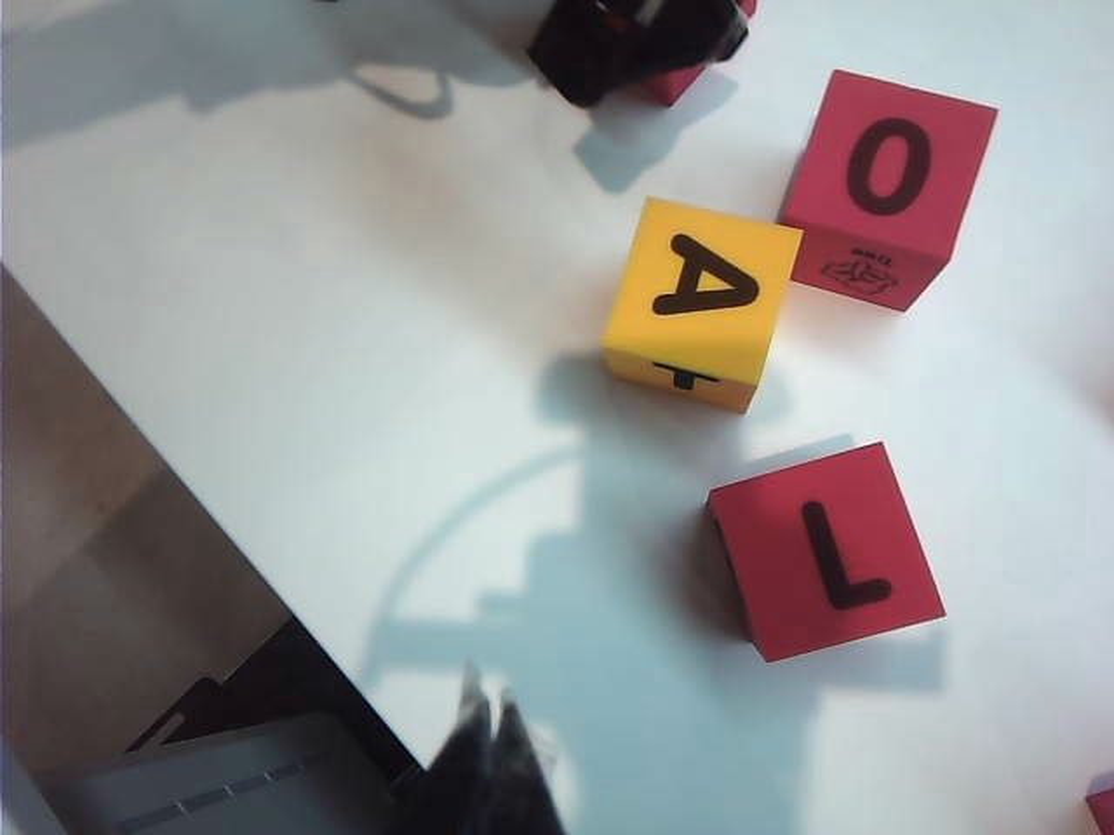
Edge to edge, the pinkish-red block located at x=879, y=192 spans 5 centimeters.
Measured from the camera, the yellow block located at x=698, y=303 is 24 centimeters away.
